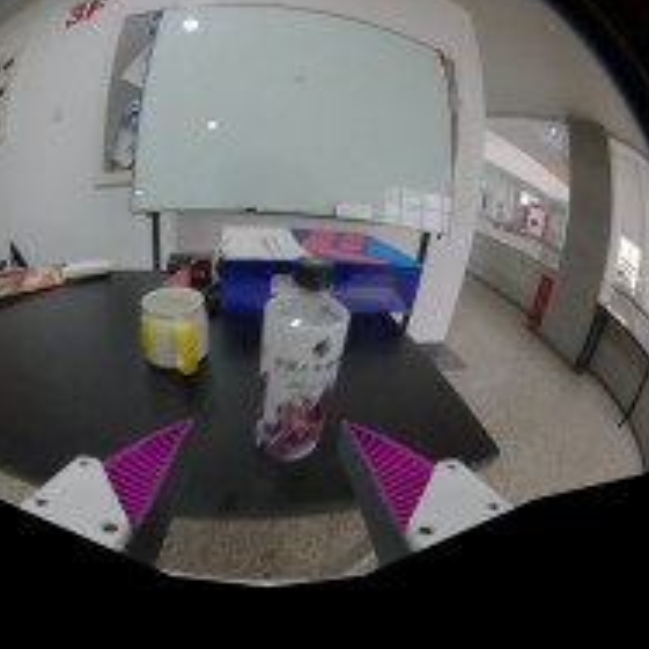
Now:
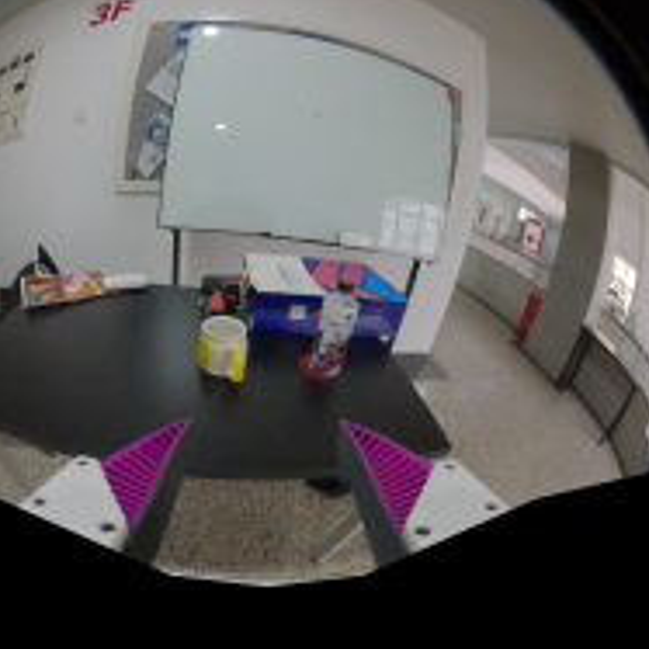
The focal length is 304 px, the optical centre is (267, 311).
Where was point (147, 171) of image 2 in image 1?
[126, 161]
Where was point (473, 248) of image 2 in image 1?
[481, 234]
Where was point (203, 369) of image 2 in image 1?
[146, 358]
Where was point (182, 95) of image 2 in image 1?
[150, 78]
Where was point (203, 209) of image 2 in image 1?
[178, 189]
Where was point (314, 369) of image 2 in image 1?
hidden
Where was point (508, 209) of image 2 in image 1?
[510, 195]
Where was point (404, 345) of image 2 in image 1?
[417, 334]
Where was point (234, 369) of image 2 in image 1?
[184, 356]
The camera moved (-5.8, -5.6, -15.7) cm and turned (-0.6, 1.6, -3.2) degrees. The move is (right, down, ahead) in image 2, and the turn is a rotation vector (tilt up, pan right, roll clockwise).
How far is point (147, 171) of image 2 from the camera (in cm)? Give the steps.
In image 1: (126, 161)
Lens distortion: too large to triangulate
Depth ≈ 132.1 cm
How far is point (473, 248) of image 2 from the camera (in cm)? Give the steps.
In image 1: (481, 234)
Lens distortion: too large to triangulate
Depth ≈ 405.2 cm
